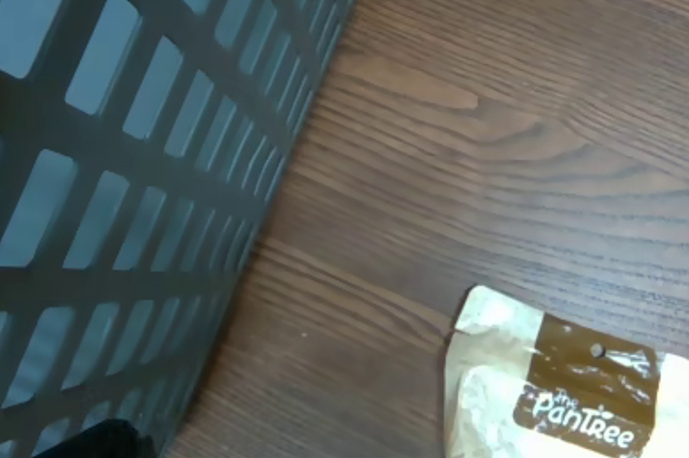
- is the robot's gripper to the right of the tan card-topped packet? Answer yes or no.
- No
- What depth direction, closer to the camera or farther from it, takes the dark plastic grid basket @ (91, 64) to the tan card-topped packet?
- Farther
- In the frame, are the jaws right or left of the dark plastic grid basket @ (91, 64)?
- Right
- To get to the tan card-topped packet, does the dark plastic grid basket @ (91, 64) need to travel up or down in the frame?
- Down
